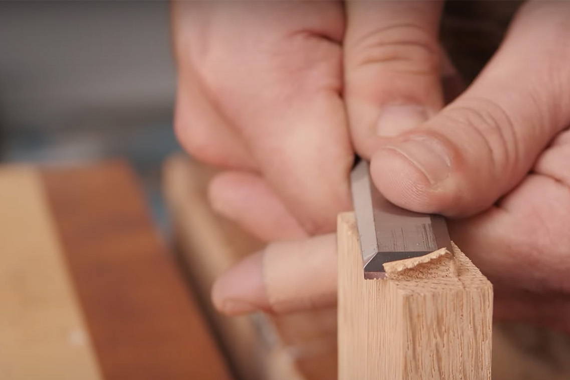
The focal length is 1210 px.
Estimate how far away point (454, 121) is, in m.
0.296
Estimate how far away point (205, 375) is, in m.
0.377
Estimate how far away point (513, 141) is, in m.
0.301
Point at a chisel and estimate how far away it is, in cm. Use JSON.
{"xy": [390, 227], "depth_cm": 26.2}
